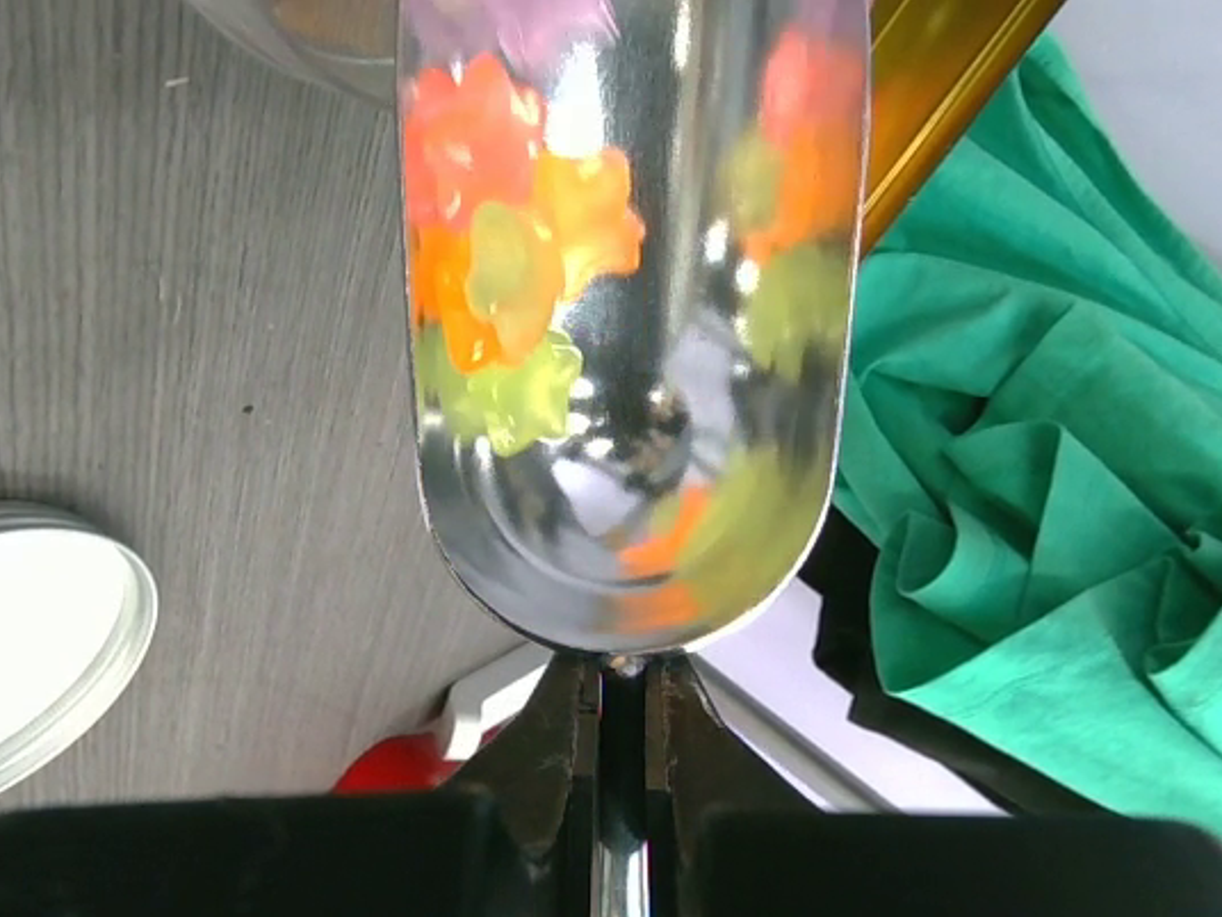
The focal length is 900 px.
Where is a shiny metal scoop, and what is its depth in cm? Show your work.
Location: (630, 514)
Edges: (411, 326), (846, 326)
Apparent size = 846 - 411 = 435 px
Actual size: about 5.1 cm
Distance = focal length * actual size / apparent size = 900 * 5.1 / 435 = 10.6 cm
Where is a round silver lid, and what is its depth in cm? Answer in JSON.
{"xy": [33, 605], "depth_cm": 19.6}
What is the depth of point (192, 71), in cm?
15.3
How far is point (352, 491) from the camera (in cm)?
27.3
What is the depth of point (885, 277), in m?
0.39
